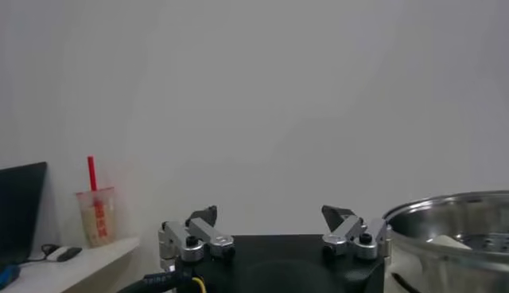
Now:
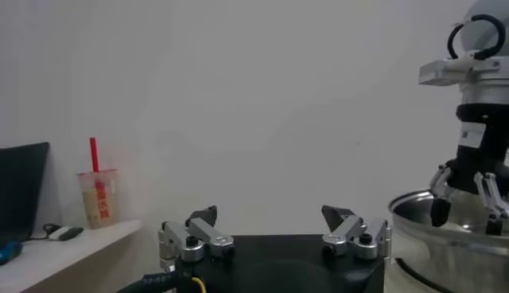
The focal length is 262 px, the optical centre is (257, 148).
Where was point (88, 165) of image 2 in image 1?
[86, 184]
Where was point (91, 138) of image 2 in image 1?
[89, 157]
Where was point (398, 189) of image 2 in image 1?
[394, 199]
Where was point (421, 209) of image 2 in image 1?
[415, 220]
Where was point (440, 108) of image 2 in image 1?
[431, 118]
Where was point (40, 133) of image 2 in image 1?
[38, 152]
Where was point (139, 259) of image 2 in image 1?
[138, 277]
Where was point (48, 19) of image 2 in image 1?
[46, 41]
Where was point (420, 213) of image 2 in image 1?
[414, 225]
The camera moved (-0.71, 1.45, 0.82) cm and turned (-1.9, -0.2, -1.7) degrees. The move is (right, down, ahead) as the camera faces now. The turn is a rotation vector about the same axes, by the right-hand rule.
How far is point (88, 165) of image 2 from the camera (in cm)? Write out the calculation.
In image 1: (86, 184)
Lens distortion: small
Corrected for the turn = (86, 184) rotated by (1.9, 0.2, 1.7) degrees = (87, 170)
Parallax in y = 170 − 165 = 5 px, too small to triangulate
Depth ≈ 72.1 cm
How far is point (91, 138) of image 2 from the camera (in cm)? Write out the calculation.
In image 1: (89, 157)
Lens distortion: small
Corrected for the turn = (89, 157) rotated by (1.9, 0.2, 1.7) degrees = (90, 143)
Parallax in y = 143 − 138 = 5 px, too small to triangulate
Depth ≈ 67.6 cm
